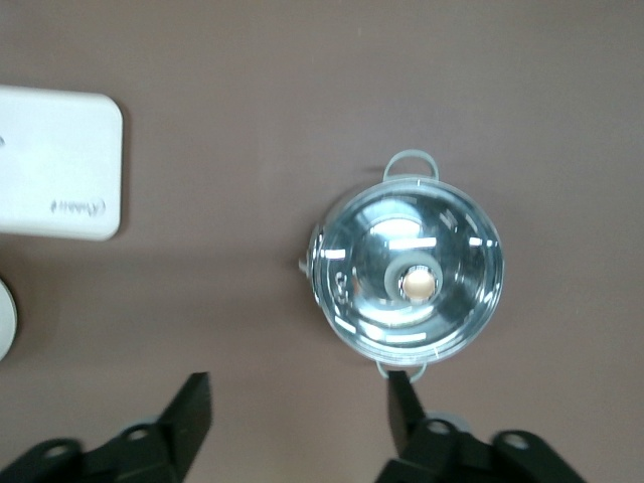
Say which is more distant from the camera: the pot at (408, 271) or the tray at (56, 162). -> tray
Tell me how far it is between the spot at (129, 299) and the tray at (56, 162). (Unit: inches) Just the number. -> 9.5
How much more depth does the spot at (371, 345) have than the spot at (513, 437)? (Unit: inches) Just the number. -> 16.2
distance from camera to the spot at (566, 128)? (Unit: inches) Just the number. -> 23.5
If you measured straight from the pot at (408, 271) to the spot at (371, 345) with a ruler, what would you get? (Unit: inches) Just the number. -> 5.2
